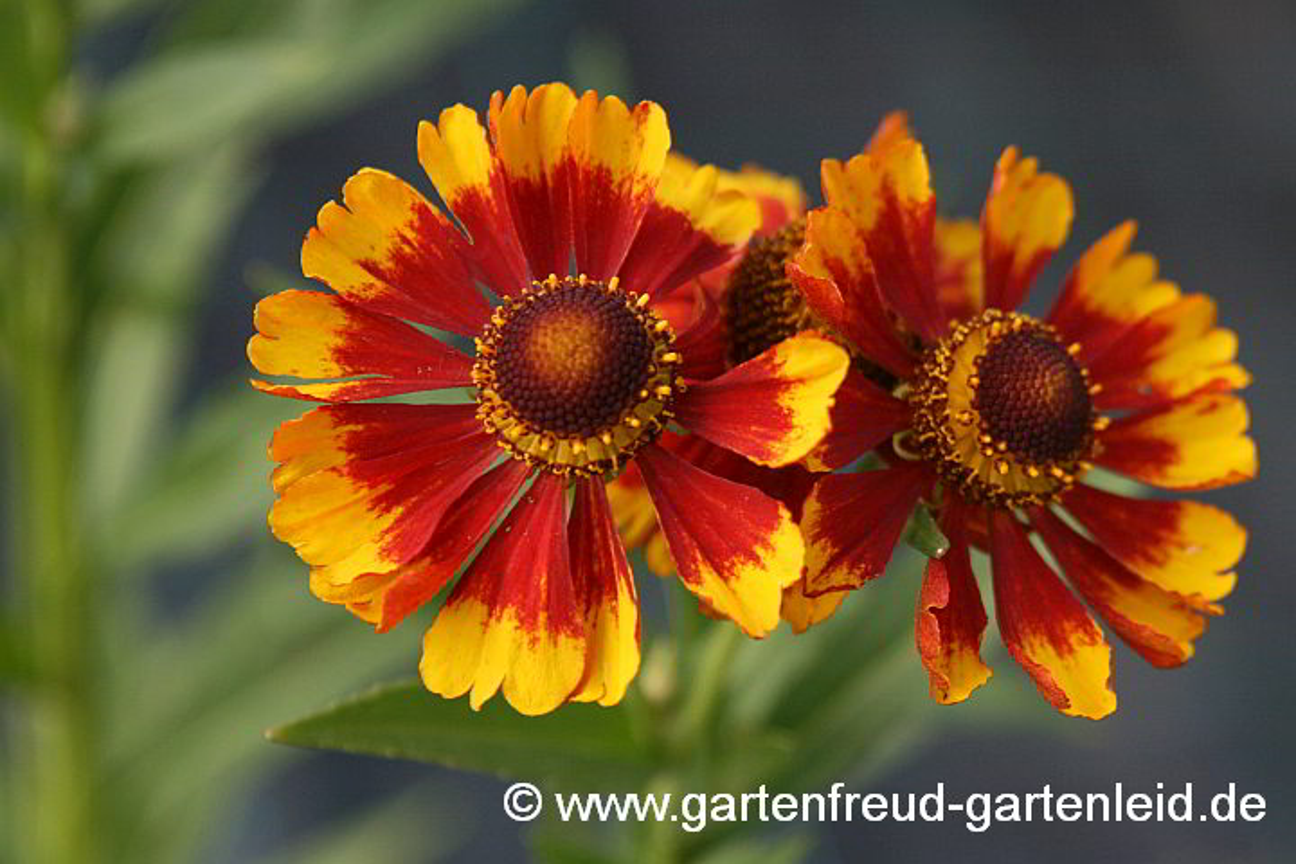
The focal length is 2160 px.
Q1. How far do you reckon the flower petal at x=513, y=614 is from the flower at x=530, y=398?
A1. Close to 19 millimeters.

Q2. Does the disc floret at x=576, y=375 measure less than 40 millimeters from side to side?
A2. Yes.

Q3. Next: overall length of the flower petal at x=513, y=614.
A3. It measures roughly 21 millimeters.

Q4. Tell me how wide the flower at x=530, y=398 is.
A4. Somewhere near 55 millimeters.

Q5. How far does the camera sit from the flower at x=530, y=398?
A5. 190 millimeters from the camera.

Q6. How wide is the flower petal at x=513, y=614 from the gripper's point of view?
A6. It measures about 12 millimeters.

